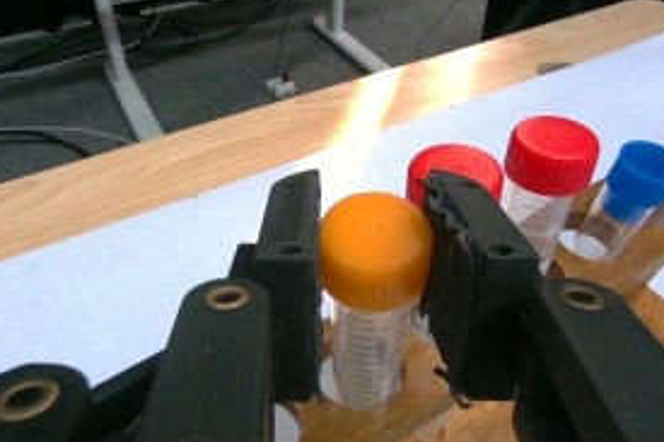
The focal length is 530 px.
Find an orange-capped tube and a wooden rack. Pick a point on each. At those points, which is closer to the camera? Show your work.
Orange-capped tube: pixel (373, 259), depth ≈ 8.5 cm
Wooden rack: pixel (645, 271), depth ≈ 16.2 cm
Depths: 8.5 < 16.2
Answer: orange-capped tube
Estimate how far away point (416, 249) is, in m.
0.087
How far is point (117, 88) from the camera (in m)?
1.531
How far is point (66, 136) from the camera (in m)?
1.415
